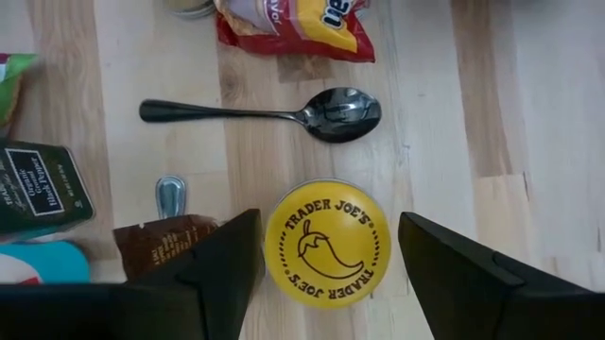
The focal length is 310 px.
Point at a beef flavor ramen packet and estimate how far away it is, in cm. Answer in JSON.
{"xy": [266, 26], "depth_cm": 19.4}
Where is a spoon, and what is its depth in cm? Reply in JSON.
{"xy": [341, 114], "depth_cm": 20.5}
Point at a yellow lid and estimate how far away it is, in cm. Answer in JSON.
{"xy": [328, 239], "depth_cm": 11.5}
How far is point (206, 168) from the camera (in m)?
0.226
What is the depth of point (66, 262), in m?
0.215
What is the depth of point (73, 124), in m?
0.227
